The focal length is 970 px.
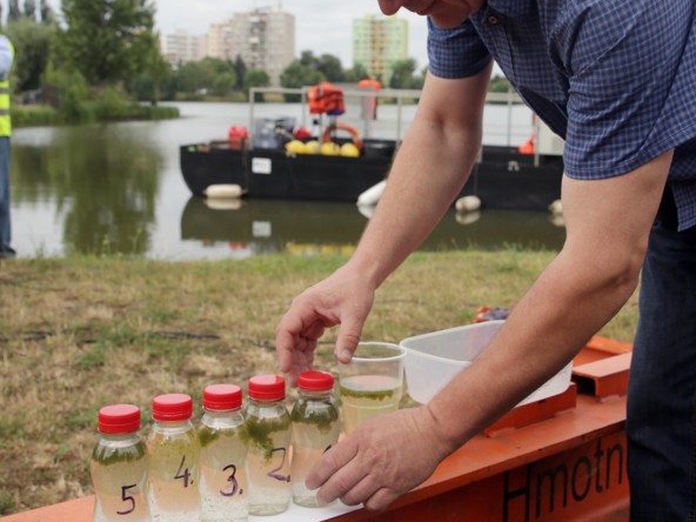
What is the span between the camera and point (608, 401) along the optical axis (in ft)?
7.36

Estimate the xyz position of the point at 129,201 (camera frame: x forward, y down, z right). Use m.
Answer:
(16.25, -1.00, -3.58)

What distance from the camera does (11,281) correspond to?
5733 millimetres

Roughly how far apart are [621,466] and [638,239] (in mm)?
1018

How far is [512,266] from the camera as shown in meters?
6.63

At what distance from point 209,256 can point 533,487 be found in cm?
854

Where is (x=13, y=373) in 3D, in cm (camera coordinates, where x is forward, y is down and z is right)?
(387, 42, -128)

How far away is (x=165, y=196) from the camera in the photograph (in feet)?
58.2

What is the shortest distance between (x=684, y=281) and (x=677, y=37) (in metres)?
0.71

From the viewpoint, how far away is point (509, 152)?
18440 millimetres

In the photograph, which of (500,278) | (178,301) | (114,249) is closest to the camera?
(178,301)

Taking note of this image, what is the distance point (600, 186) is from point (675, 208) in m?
0.52

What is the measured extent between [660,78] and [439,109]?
2.51ft

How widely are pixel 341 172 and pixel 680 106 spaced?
52.1 feet

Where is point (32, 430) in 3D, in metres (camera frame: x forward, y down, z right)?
(3.31, 0.55, -1.03)

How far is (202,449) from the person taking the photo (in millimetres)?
1578

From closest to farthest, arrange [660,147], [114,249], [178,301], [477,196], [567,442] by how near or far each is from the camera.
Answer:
[660,147], [567,442], [178,301], [114,249], [477,196]

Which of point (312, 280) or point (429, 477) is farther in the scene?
point (312, 280)

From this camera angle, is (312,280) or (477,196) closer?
(312,280)

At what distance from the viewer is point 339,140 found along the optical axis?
61.8 feet

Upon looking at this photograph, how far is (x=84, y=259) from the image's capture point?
6.66 m

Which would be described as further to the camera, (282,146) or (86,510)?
(282,146)

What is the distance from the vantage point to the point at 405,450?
1514 millimetres
